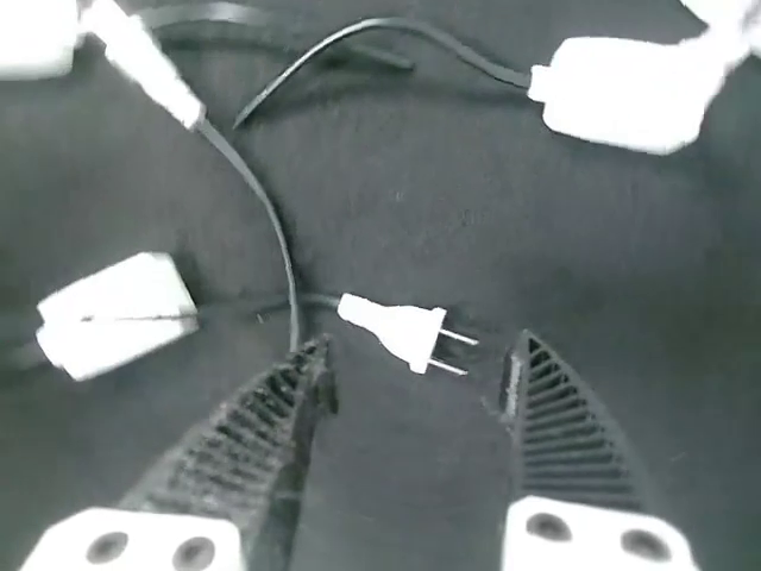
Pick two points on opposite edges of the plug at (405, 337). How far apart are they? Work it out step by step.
True size ≈ 2.1 cm
Opposite edges: (402, 359), (410, 306)
Apparent size = √((410 - 402)² + (359 - 306)²) = 54 px
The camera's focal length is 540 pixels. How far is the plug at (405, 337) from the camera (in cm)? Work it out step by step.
Distance from the camera = focal length · true size / apparent size = 540 · 2.1 / 54 = 21.0 cm
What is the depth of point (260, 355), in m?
0.214
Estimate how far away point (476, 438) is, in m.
0.210
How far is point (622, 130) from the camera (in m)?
0.197
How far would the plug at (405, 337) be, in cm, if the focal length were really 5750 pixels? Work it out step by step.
Distance from the camera = focal length · true size / apparent size = 5750 · 2.1 / 54 = 223.6 cm
